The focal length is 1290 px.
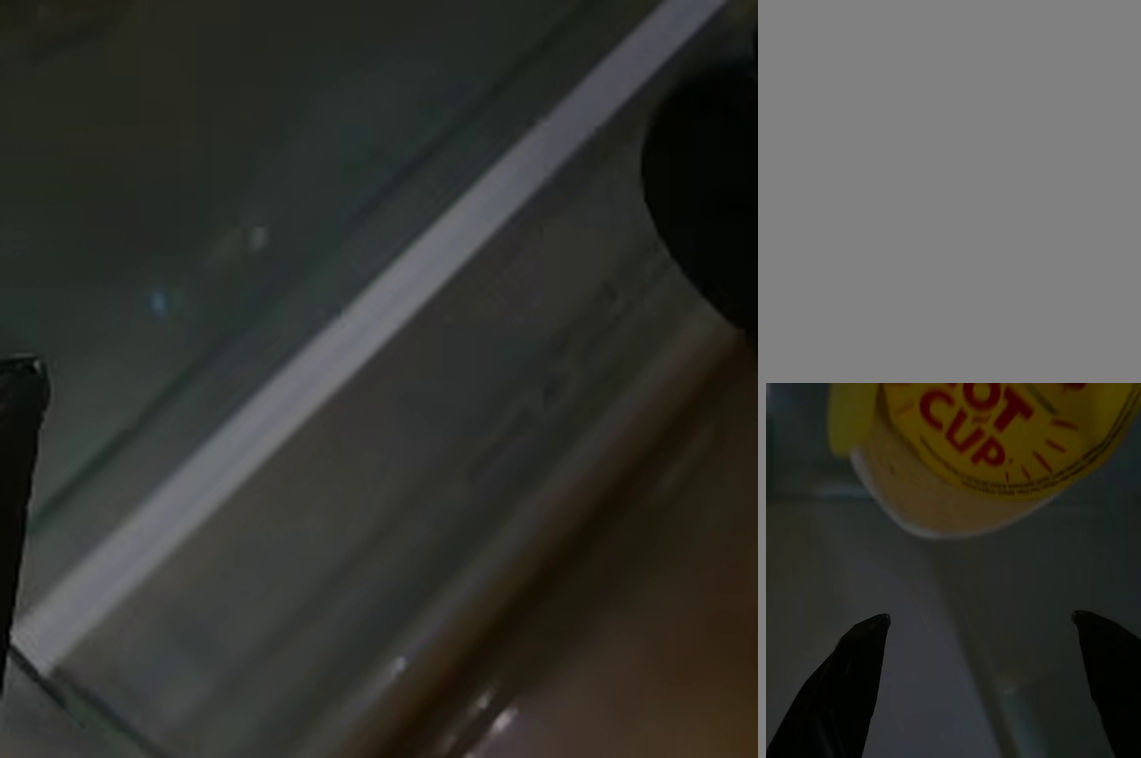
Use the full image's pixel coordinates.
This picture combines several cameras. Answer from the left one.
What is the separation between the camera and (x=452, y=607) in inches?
23.71

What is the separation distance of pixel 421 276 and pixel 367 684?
0.290 metres

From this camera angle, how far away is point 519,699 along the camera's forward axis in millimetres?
643

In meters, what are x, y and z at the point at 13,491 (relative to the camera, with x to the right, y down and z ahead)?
(-0.029, 0.009, 0.101)

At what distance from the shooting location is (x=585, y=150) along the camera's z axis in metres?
0.370

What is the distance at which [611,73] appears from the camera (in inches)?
14.60

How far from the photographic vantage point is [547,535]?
2.091 feet

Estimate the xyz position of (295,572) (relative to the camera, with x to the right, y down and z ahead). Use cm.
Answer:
(-3.3, 7.6, 51.4)

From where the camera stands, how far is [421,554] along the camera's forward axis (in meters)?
0.582

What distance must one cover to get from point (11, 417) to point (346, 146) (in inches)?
12.19

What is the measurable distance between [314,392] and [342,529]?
0.202 m

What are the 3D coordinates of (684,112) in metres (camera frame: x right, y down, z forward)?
(0.086, -0.076, 0.362)

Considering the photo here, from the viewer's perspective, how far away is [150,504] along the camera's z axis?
312 mm

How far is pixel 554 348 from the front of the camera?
0.576 meters

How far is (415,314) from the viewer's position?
1.115 ft
